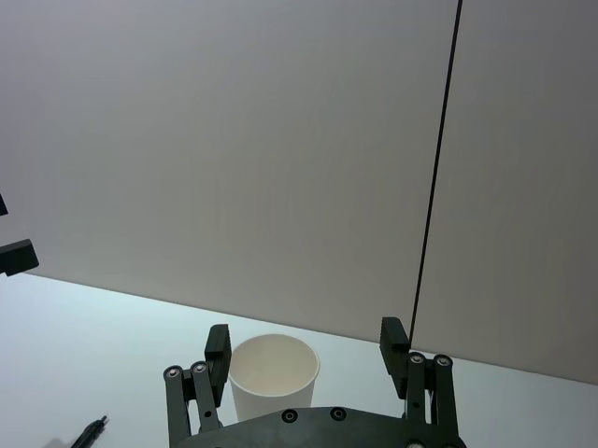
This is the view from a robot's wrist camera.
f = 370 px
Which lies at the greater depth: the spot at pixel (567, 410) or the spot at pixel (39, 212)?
The spot at pixel (39, 212).
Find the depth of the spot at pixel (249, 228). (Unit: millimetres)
Roughly 549 mm.
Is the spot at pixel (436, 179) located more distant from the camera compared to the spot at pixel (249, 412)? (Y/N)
Y.
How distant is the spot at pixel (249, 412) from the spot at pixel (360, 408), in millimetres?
Roughly 169 mm.
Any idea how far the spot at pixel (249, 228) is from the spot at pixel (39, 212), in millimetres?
Roughly 402 mm.
